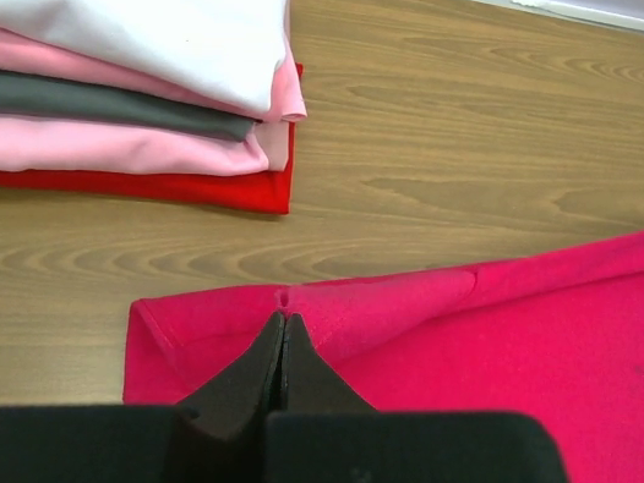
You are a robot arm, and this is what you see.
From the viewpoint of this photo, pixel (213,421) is 69 mm away.
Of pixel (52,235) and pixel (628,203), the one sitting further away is pixel (628,203).
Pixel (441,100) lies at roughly 463 mm from the camera.
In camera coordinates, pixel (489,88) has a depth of 487 mm.
